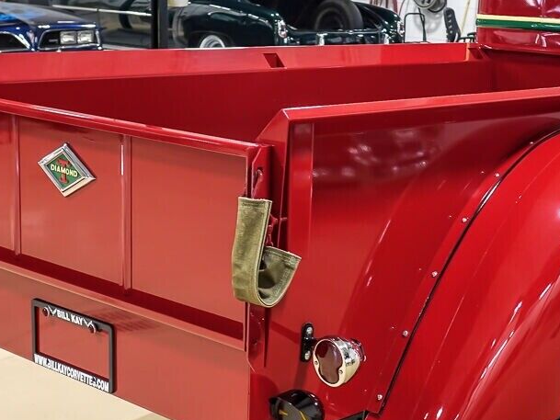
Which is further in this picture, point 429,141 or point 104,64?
point 104,64

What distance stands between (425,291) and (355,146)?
1.36 feet

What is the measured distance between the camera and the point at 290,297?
2040mm

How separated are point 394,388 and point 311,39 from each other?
29.0ft

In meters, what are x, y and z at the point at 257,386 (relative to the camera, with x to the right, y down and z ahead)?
(-0.05, 0.35, 2.07)

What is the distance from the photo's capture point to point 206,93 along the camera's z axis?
340cm

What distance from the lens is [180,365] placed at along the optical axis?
88.1 inches

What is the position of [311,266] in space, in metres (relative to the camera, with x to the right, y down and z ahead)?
(0.06, 0.11, 2.07)

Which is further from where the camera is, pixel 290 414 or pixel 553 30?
pixel 553 30

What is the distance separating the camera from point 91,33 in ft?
31.0

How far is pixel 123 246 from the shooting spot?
2.33 meters

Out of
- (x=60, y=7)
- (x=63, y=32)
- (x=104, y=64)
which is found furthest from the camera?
(x=60, y=7)

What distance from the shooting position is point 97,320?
2.43m

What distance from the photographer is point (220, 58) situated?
12.1 feet

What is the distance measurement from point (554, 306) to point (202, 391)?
782mm

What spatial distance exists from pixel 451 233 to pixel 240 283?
0.64m

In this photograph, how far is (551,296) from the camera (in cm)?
224

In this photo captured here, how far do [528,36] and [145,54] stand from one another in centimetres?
164

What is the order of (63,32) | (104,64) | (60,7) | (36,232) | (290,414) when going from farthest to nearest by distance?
(60,7) → (63,32) → (104,64) → (36,232) → (290,414)

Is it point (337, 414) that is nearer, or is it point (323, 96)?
point (337, 414)

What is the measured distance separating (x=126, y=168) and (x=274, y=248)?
49 cm

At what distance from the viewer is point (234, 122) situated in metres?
3.47

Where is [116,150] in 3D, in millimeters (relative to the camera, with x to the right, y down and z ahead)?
(-357, -131, 2304)
